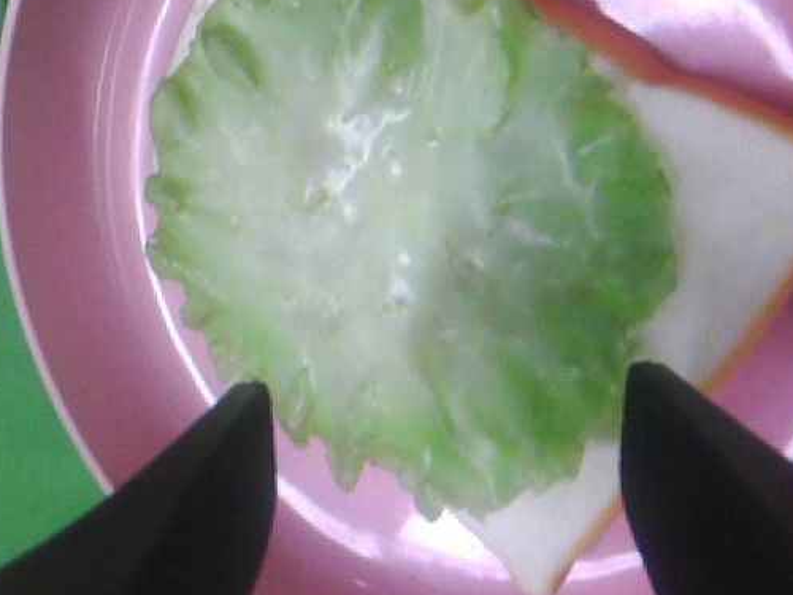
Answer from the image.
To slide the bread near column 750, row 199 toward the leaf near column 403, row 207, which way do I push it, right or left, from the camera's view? left
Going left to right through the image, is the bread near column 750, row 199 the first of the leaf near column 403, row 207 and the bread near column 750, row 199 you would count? no
